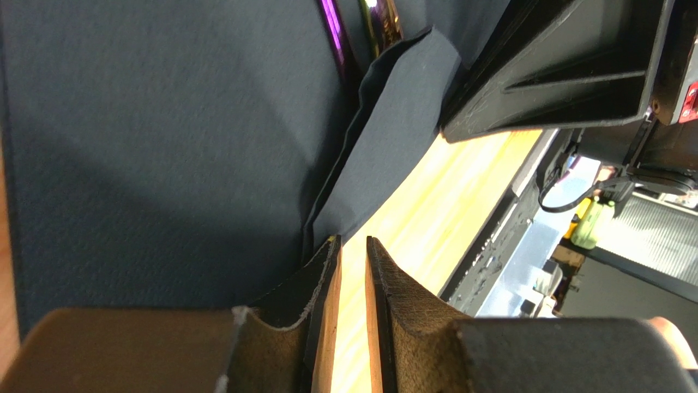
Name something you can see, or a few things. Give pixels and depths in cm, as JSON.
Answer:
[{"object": "napkin", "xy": [164, 147], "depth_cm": 8.5}]

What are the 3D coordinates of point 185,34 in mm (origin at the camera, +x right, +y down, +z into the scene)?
(-38, -37, 78)

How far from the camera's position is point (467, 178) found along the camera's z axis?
0.803 feet

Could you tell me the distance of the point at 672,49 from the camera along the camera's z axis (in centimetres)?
12.0

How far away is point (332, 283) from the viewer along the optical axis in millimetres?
104

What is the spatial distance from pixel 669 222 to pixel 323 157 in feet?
16.828

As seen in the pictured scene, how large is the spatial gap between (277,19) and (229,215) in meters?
0.057

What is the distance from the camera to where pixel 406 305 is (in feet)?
0.259

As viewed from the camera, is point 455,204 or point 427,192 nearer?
point 427,192

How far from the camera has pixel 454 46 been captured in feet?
0.533

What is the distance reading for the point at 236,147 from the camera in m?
0.099

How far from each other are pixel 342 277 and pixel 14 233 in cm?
12.3

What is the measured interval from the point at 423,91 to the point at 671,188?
0.374 m

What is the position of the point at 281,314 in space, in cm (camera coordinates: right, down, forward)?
(-1.5, 2.3, 7.2)

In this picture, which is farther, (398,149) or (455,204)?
(455,204)

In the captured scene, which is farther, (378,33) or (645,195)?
(645,195)

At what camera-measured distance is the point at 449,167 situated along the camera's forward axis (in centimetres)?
21.4

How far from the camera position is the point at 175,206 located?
0.093 meters
